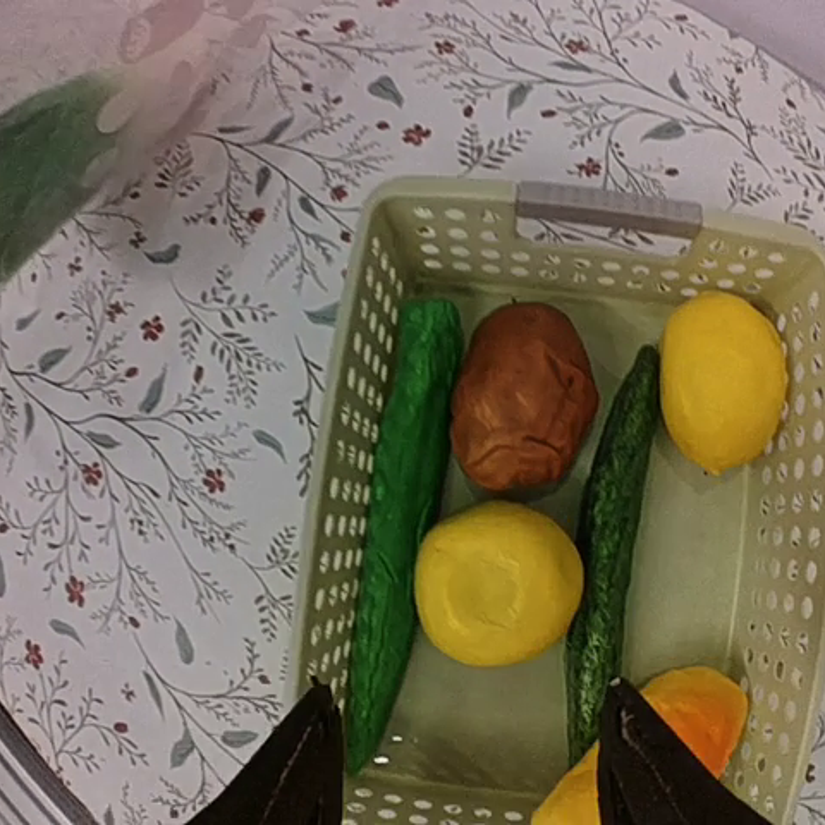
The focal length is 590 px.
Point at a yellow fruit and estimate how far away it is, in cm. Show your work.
Position in the image: (497, 571)
Opposite edges: (416, 584), (581, 584)
Size in the image = 581 - 416 = 165 px
Actual size ≈ 6.9 cm
Depth = focal length × actual size / size in the image = 590 × 6.9 / 165 = 24.7 cm
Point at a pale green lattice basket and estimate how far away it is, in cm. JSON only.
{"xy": [738, 549], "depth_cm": 27.1}
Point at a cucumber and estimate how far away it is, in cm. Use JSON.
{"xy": [413, 439], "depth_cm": 26.4}
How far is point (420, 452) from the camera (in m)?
0.27
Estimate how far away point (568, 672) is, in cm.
25.0
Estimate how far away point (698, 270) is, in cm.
25.7
